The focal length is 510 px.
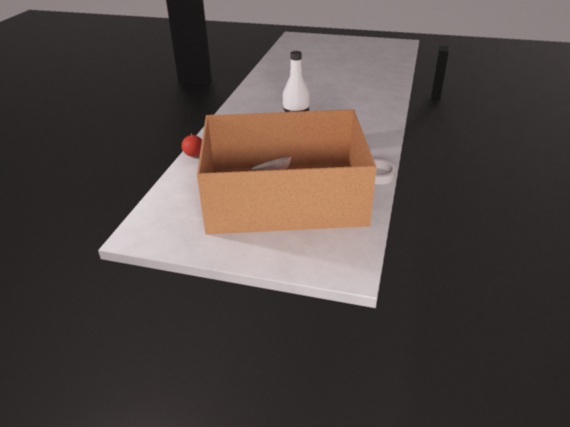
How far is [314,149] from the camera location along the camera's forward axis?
143.5 centimetres

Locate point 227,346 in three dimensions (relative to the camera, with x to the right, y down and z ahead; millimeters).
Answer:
(-228, 531, 2011)

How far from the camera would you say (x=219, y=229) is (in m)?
1.212

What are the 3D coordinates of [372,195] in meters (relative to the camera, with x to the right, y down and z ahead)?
(0.203, -0.042, 1.178)

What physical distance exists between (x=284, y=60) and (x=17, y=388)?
1.666m

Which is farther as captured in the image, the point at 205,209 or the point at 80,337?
the point at 80,337

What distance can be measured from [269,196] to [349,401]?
0.996 meters

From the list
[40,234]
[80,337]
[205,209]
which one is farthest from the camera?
[40,234]

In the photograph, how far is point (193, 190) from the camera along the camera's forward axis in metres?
1.374

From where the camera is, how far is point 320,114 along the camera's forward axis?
1.370 meters

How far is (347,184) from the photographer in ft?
3.792

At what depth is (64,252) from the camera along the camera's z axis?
2490 millimetres

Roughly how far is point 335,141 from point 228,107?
53.2 cm

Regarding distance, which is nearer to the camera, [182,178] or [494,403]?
[182,178]

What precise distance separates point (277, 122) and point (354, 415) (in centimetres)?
105.9

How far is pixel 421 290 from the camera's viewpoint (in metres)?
2.244

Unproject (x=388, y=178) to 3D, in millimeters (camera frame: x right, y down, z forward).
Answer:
(282, -96, 1375)

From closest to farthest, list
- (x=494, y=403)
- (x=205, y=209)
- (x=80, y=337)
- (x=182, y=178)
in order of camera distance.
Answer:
1. (x=205, y=209)
2. (x=182, y=178)
3. (x=494, y=403)
4. (x=80, y=337)

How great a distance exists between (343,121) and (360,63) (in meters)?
0.836

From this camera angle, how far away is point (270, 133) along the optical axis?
1.396 m

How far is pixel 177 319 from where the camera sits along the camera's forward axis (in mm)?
2129

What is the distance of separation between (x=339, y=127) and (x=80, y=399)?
4.416ft
